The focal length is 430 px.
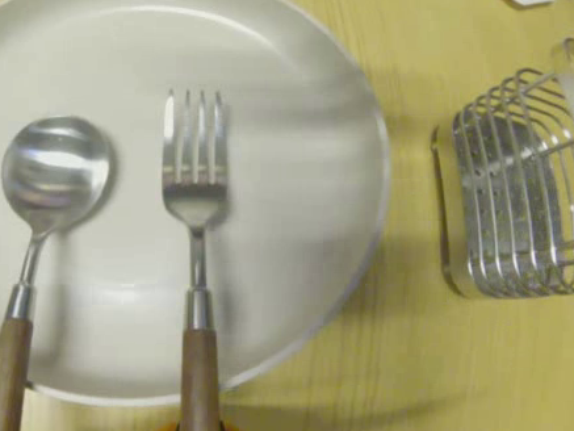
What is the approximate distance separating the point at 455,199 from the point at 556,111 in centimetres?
17.3

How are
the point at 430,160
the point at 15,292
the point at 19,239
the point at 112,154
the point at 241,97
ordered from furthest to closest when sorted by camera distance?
the point at 430,160
the point at 241,97
the point at 112,154
the point at 19,239
the point at 15,292

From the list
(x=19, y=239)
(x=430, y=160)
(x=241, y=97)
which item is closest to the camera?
(x=19, y=239)

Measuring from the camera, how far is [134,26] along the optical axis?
0.181 meters

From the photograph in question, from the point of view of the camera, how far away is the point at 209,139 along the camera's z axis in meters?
0.171

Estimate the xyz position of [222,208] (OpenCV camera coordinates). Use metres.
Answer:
(-0.025, -0.003, 0.168)

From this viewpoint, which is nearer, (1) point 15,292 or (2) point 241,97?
(1) point 15,292

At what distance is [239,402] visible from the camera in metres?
0.151

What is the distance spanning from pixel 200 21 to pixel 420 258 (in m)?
0.165

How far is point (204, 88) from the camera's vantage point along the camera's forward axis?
0.181 meters

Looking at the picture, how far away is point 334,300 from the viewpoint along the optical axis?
0.145 metres

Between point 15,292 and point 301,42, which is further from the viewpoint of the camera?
point 301,42

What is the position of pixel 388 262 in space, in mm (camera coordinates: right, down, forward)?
(45, 22, 187)

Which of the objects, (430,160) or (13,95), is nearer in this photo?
(13,95)

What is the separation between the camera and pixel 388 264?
0.611ft

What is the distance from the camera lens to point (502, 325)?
19.5 centimetres

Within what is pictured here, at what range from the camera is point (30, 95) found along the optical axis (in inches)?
6.25

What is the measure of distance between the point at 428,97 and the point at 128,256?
18.4 cm

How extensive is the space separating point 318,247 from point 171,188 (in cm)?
6.2

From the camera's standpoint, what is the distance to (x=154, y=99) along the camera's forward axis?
17.5 cm

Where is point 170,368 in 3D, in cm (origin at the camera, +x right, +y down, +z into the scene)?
(-3.9, 6.0, 13.5)

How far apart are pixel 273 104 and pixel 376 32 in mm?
103

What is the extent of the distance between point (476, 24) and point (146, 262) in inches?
11.74
